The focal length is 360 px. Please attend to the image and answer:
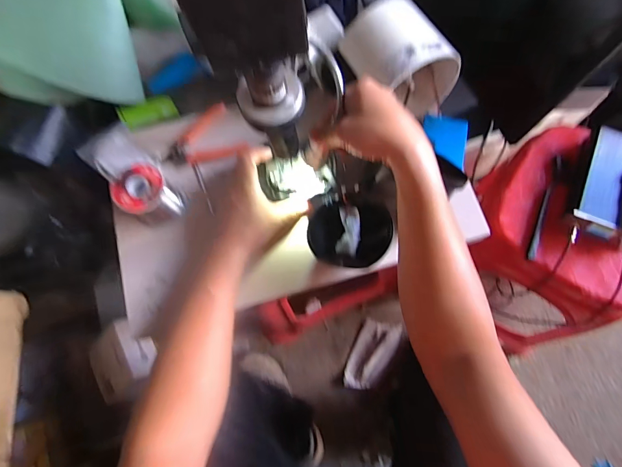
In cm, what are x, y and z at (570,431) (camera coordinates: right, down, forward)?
(60.3, 45.9, 77.6)

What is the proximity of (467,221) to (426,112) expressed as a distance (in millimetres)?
175

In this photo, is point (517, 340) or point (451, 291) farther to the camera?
point (517, 340)

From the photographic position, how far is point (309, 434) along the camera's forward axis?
29.23 inches

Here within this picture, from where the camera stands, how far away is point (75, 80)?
0.743m

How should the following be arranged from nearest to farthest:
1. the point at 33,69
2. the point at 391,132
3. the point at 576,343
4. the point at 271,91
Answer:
the point at 271,91 < the point at 391,132 < the point at 33,69 < the point at 576,343

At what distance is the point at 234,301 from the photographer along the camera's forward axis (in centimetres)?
46.3

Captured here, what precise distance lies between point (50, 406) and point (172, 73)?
2.439 ft

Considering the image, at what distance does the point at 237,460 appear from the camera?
0.486 m

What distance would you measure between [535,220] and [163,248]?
534 millimetres

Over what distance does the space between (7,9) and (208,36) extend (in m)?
0.699

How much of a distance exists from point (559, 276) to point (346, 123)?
387 mm

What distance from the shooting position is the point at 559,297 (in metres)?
0.508

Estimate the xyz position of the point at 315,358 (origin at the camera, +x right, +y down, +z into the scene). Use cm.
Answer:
(1.6, 30.9, 90.2)

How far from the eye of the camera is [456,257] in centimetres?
35.0

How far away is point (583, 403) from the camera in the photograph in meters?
0.787

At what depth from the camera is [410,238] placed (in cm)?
36.0

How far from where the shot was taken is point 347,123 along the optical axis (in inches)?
13.67

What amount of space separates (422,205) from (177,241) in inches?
13.71

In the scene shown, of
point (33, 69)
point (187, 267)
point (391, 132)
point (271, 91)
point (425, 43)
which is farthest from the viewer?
point (33, 69)

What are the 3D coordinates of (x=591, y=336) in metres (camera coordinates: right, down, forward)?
(0.678, 0.250, 0.803)

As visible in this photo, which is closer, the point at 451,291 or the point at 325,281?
the point at 451,291

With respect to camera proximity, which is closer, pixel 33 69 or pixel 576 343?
pixel 33 69
